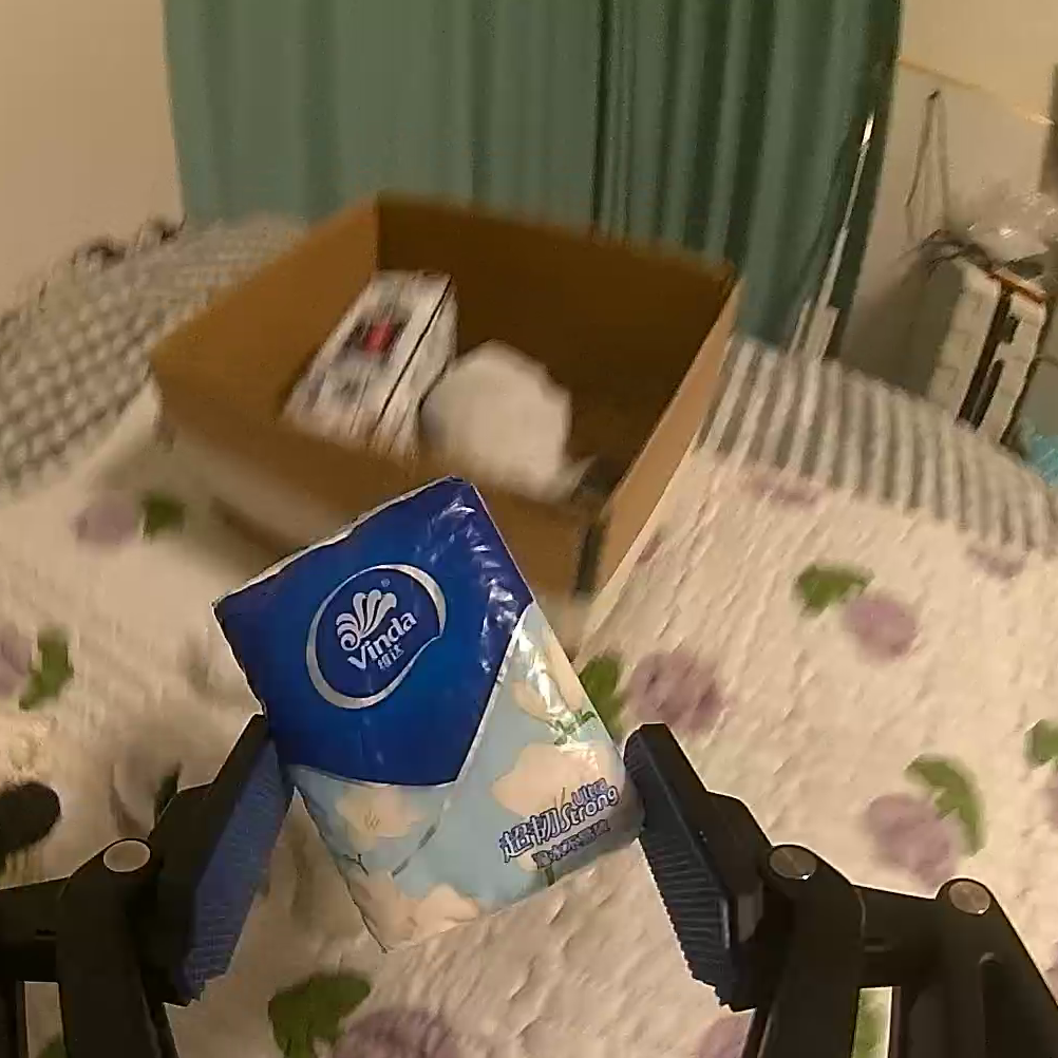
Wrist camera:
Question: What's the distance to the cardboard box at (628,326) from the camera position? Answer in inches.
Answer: 12.8 inches

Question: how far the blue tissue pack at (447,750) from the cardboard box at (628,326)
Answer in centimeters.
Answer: 28.7 centimeters

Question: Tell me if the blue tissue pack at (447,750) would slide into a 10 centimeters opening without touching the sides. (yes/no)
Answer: Yes

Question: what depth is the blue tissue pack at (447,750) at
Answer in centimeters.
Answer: 10.0 centimeters

